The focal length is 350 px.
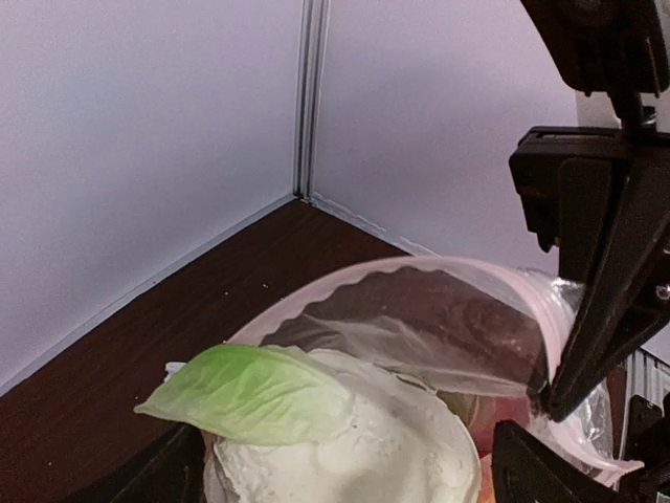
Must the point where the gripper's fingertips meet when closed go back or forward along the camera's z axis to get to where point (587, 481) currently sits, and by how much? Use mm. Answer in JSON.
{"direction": "back", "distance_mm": 40}

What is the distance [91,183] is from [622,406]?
0.811m

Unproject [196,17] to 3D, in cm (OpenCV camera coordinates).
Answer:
(-20.0, -33.1, 37.0)

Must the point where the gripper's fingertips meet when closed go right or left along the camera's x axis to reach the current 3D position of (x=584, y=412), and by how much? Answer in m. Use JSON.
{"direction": "right", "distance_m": 0.071}

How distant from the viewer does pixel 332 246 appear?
59.4cm

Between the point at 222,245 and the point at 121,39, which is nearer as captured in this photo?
the point at 121,39

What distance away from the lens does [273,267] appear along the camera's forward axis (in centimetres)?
54.1

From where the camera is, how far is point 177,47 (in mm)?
375

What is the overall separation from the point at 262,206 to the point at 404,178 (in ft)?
0.912

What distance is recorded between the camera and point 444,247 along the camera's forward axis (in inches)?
24.76

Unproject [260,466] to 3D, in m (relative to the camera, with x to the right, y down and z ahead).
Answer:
(-0.024, 0.058, 0.086)

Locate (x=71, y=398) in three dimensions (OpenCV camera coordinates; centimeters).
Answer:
(-33.8, 17.0, 32.4)

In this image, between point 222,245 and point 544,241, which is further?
point 222,245

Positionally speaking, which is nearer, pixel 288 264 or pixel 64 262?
pixel 64 262

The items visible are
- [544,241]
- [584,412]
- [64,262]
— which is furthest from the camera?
[64,262]

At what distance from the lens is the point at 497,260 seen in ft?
1.883

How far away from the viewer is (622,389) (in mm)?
411

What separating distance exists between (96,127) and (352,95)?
1.385 ft

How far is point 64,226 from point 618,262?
511 mm

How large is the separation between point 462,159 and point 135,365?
561 millimetres

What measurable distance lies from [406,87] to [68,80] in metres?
0.485

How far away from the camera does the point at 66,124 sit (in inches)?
11.83

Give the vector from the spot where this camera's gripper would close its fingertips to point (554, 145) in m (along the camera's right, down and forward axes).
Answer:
(0.078, -0.097, 0.018)

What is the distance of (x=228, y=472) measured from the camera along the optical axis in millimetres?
84

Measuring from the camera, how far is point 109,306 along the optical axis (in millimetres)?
443

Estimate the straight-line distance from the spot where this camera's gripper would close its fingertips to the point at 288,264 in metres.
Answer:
0.470

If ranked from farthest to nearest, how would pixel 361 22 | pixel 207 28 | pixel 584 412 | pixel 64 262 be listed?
pixel 361 22 → pixel 207 28 → pixel 64 262 → pixel 584 412
